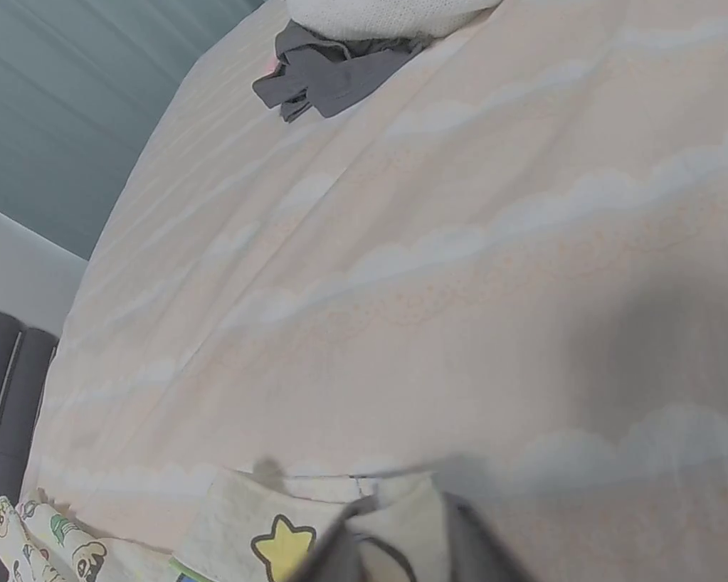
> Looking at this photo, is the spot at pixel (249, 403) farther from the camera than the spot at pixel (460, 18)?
no
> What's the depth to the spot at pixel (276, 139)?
271 mm
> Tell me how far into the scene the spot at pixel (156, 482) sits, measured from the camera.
166 mm
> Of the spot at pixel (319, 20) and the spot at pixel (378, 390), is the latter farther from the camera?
no
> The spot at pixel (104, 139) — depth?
1326 mm
